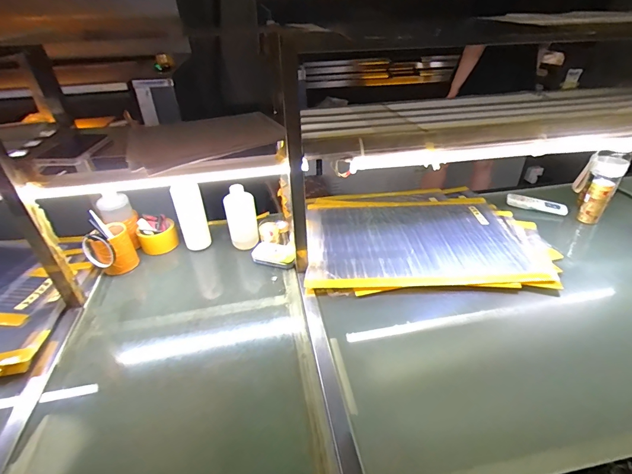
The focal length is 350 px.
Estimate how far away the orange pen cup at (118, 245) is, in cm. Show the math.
Edge pixels: (107, 224), (130, 272)
True span ≈ 12.1 cm
Span in pixels = √((130 - 107)² + (272 - 224)²) = 53 px
Depth = focal length · true span / span in pixels = 350 · 12.1 / 53 = 79.9 cm
